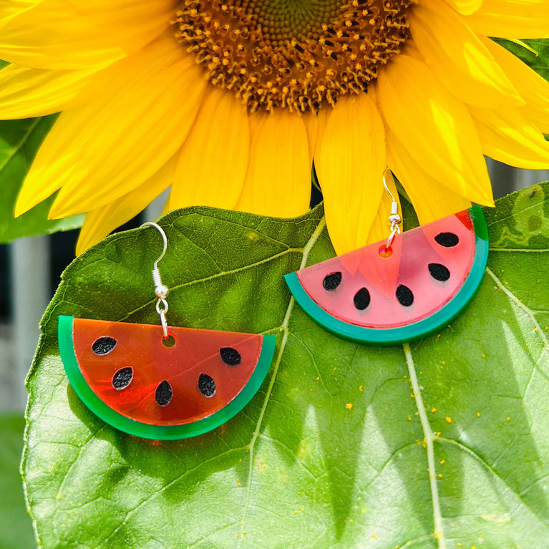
The watermelon slice earring seen at (161,371) has a width of 42 millimeters.
In real life, the silver earring hook loop seen at (158,281) is about 24 millimeters long.
Physically, the yellow sunflower petal seen at (117,132) is about 51 millimeters in length.
The green acrylic rind seen at (158,429) is approximately 36 millimeters in width.
The vector from the yellow sunflower petal seen at (117,132) to the green acrylic rind seen at (158,429) has a length of 66 millimeters.
